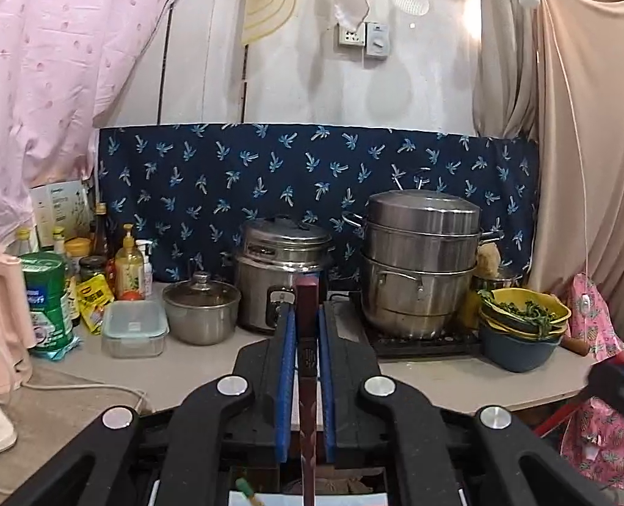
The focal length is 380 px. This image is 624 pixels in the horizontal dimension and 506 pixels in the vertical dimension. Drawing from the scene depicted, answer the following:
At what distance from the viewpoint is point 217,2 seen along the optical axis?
1025mm

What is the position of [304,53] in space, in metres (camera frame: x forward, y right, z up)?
(1.099, -0.024, 0.645)

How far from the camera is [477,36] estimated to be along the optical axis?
1121mm

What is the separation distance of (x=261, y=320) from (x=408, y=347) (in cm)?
35.2

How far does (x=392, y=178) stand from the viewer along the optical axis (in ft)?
3.603

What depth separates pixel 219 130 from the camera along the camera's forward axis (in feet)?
3.404

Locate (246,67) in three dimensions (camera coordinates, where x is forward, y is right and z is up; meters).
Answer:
(1.096, -0.211, 0.598)

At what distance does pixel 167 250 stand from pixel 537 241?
1.199m

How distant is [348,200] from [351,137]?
0.187m

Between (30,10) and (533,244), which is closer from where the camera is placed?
(30,10)

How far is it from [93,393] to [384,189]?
3.055 feet

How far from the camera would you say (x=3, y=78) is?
0.527m

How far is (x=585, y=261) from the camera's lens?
105.1cm

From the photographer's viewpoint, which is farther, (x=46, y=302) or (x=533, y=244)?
(x=533, y=244)

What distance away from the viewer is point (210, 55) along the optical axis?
1075 mm

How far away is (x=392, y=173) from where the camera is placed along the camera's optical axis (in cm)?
109.5

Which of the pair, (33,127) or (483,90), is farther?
(483,90)
